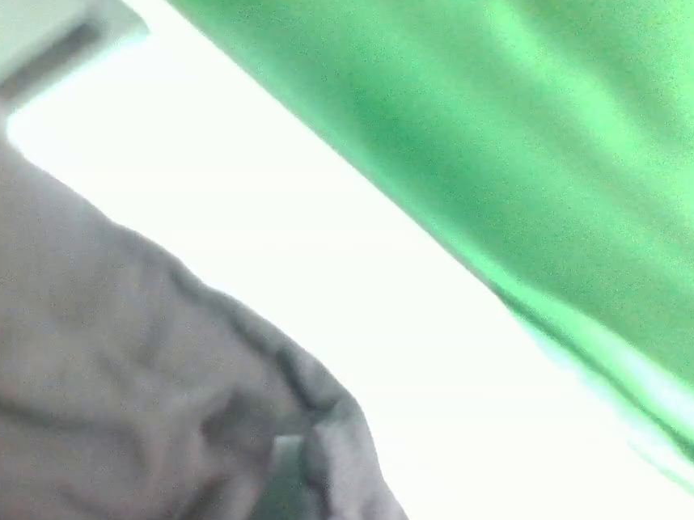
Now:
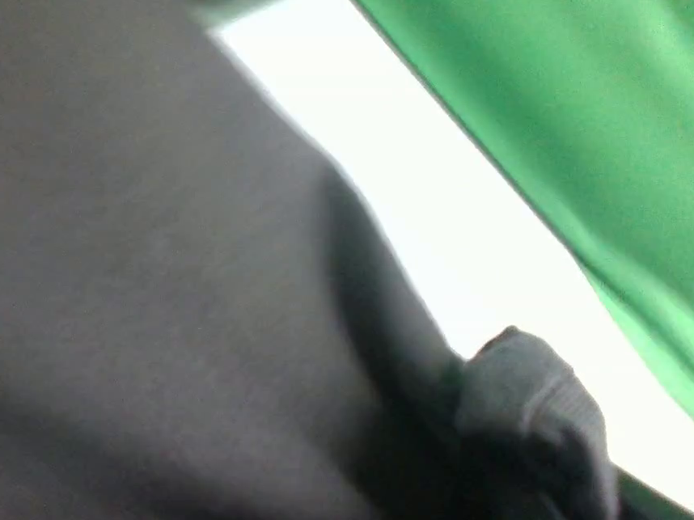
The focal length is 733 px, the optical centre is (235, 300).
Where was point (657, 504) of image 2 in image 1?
on the gripper
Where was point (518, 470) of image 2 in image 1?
on the gripper
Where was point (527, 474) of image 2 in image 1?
on the gripper
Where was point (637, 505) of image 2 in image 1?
on the gripper
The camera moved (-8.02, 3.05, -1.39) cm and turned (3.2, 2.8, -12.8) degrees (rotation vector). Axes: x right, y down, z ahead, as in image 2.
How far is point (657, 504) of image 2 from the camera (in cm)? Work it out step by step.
Match in image 1: it moves with the camera, so can't triangulate
Depth ≈ 9.6 cm
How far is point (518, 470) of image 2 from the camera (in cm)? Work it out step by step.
Match in image 1: it moves with the camera, so can't triangulate
Depth ≈ 10.4 cm
